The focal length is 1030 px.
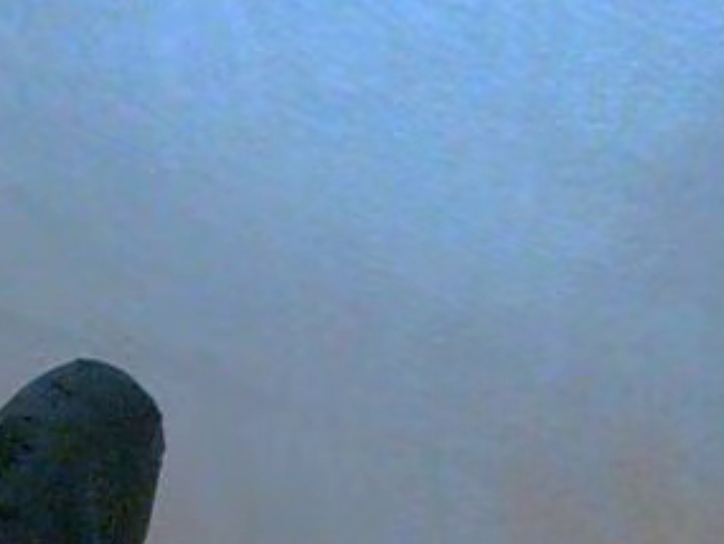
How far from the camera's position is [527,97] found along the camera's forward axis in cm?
19.5

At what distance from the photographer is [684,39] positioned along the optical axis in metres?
0.173

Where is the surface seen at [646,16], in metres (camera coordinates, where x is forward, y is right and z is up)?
(0.174, 0.048, 0.043)

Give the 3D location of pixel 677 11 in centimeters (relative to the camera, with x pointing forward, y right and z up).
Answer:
(17.1, 5.2, 4.3)

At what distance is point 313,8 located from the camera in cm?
20.7

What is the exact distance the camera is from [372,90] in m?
0.212

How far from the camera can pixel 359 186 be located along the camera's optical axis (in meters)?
0.229

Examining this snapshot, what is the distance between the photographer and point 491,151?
0.206m

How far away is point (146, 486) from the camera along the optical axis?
0.096 metres

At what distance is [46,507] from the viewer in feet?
0.248

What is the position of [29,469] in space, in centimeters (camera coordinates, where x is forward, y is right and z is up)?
(7.7, -2.5, -1.5)

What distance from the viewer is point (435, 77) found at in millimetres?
202
